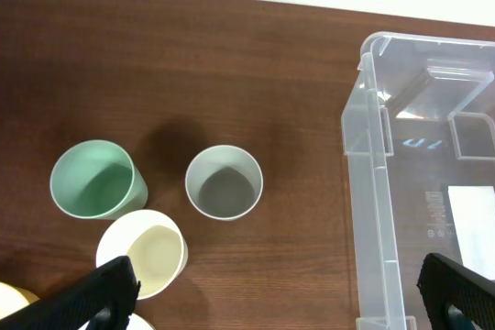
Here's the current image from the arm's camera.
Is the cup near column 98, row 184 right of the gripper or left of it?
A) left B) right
A
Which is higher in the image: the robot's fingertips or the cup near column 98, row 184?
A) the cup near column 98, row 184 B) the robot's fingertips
A
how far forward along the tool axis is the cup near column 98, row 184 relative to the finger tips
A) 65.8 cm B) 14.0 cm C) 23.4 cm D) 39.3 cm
C
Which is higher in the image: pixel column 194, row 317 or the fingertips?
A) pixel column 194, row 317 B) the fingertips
B
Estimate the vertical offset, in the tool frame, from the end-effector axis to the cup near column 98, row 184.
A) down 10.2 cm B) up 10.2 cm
A
